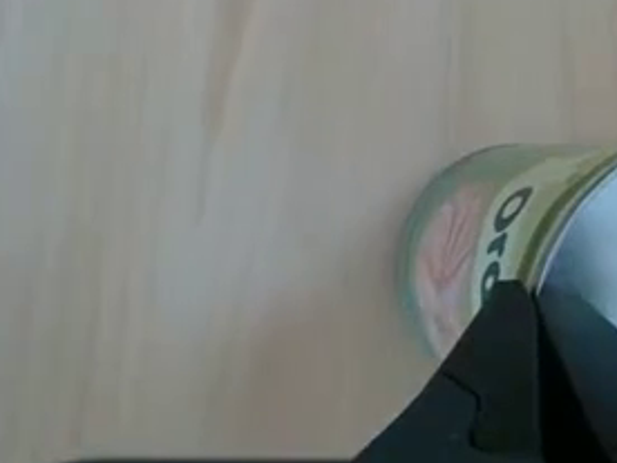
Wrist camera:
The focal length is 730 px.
Operator: Give the depth of the spot at pixel (437, 439) relative to the camera. Use cm.
Robot: Approx. 6.1 centimeters
Operator: depth of the spot at pixel (345, 108)
Use cm.
Robot: Approx. 35.3 centimeters
Operator: How much distance lies between the spot at pixel (381, 320) and the spot at pixel (334, 3), point to point in cm?
Robot: Approx. 15.7 centimeters
Operator: Is the spot at pixel (334, 3) nearer than 20 centimeters to the camera or not? Yes or no?
Robot: No
Operator: Looking at this photo, what's the depth of the spot at pixel (381, 320) in cm?
Robot: Approx. 34.7 centimeters
Operator: depth of the spot at pixel (202, 34)
Use cm.
Robot: Approx. 34.9 centimeters
